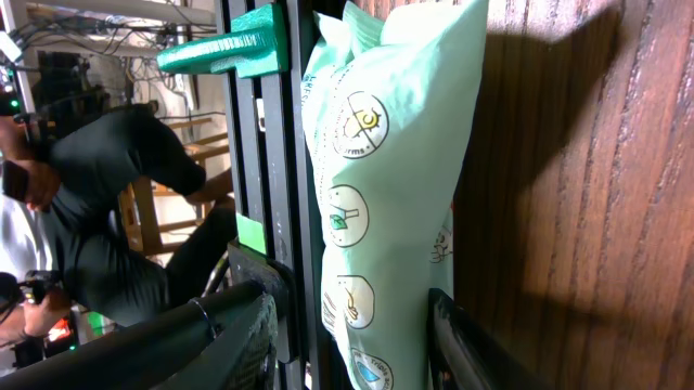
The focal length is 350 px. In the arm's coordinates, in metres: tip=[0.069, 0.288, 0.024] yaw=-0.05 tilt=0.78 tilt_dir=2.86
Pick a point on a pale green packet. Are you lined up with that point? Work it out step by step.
Pale green packet: at (392, 82)
Where the gripper would land if it went straight down: (424, 271)
Error right in the picture ≈ 0.012 m, after correcting for the viewing angle (in raw pixels, the point is left of the landing spot)
Error up in the picture ≈ 0.062 m
Picture right, in the arm's axes = (cos(yaw), sin(yaw)) = (cos(-0.05), sin(-0.05)) = (0.999, -0.050)
Picture up, in the arm's axes = (-sin(yaw), cos(yaw)) = (0.050, 0.999)
Move = error right × picture right + error up × picture up = 0.012 × (0.999, -0.050) + 0.062 × (0.050, 0.999) = (0.015, 0.061) m
New position = tip + move = (0.069, 0.288) + (0.015, 0.061) = (0.084, 0.349) m
Distance to move = √(0.015² + 0.061²) = 0.063 m
Lined up (within 0.02 m)? 0.063 ≥ 0.02, so no
